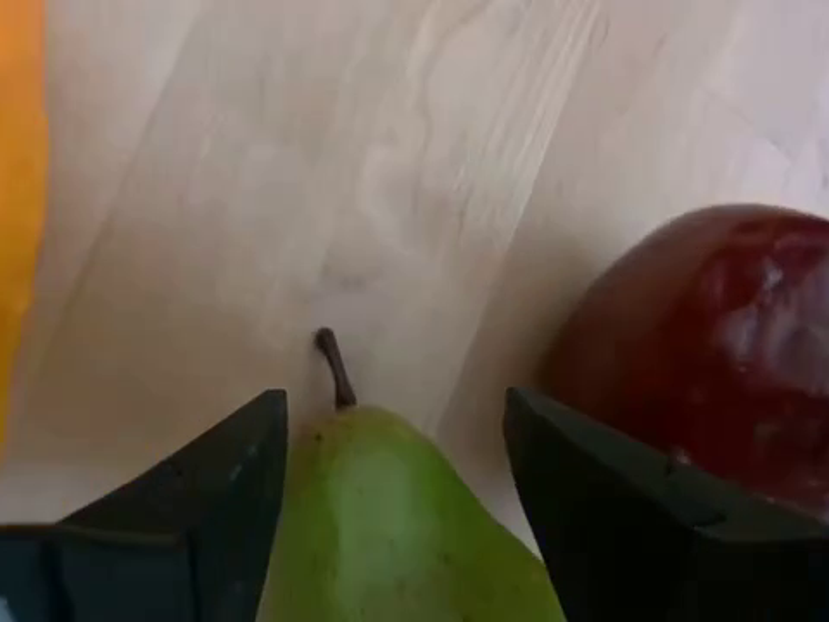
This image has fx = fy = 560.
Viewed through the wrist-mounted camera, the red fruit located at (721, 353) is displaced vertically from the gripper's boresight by 1.3 centimetres up.
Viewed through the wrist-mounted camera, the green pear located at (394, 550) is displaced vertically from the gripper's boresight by 1.5 centimetres down.
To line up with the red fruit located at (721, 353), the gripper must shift right.
